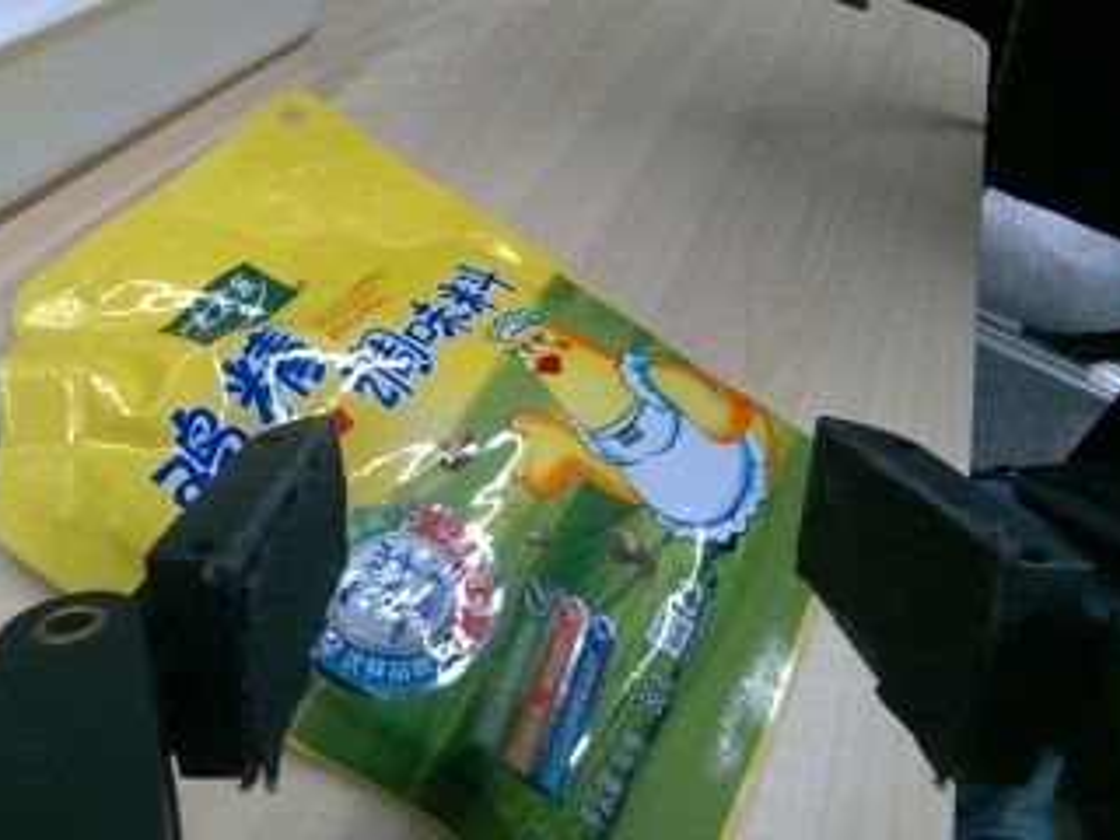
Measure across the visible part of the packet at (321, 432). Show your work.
True size ≈ 20.2 cm
Opposite edges: (63, 257), (763, 733)
Size in the image = sqrt((763 - 63)^2 + (733 - 257)^2) = 847 px
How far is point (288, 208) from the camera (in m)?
0.22
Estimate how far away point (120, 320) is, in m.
0.19
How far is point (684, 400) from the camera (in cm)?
19.4
